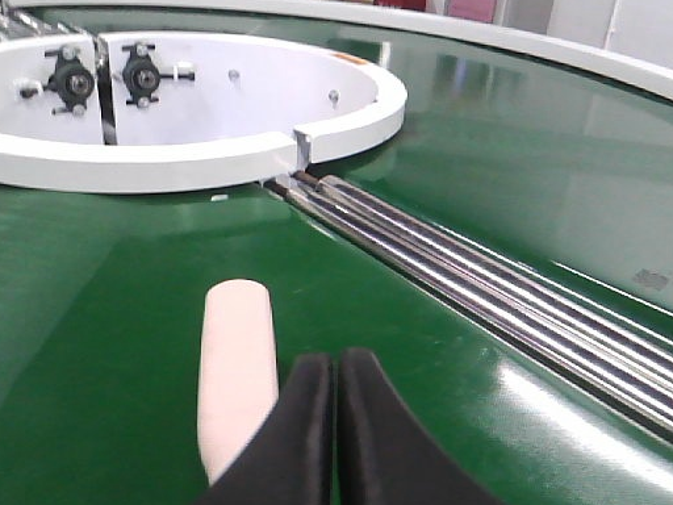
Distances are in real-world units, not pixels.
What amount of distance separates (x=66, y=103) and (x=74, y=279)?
622 mm

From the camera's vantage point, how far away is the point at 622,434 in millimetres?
390

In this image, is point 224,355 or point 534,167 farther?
point 534,167

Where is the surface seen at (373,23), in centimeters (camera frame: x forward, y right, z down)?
(158.5, 9.2, -56.2)

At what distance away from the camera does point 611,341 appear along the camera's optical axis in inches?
18.73

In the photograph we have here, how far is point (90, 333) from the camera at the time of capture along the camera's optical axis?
0.44 m

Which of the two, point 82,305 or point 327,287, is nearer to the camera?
point 82,305

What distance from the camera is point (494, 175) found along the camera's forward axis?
760 mm

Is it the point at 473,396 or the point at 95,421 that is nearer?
the point at 95,421

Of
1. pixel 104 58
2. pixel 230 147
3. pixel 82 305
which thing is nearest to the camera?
pixel 82 305

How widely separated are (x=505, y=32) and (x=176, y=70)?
2.477 ft

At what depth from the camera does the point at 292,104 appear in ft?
3.65

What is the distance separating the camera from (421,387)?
415mm

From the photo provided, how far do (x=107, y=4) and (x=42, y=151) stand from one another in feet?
3.61

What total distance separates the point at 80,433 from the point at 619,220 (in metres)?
0.55

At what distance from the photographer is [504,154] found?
2.714 ft

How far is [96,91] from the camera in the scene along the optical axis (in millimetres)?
1041

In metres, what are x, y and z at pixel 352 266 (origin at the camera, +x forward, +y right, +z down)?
(0.544, 0.014, 0.011)

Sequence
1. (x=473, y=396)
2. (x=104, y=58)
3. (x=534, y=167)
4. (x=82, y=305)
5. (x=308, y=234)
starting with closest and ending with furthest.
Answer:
(x=473, y=396) → (x=82, y=305) → (x=308, y=234) → (x=534, y=167) → (x=104, y=58)

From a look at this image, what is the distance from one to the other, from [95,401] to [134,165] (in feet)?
0.93

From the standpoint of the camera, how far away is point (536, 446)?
1.239 ft

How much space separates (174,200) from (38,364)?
250 millimetres

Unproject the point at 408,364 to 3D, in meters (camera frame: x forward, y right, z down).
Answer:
(0.434, 0.047, 0.074)
